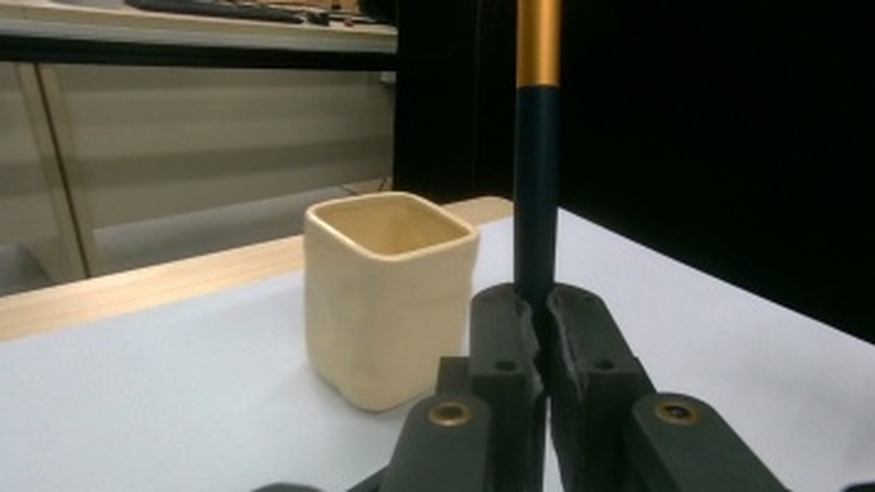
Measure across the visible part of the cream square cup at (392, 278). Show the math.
True span ≈ 13.6 cm
Endpoints: (392, 193), (392, 407)
Span in the image = 407 − 193 = 214 px
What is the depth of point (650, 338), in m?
0.46
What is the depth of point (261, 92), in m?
1.49
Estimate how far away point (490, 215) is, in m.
0.70
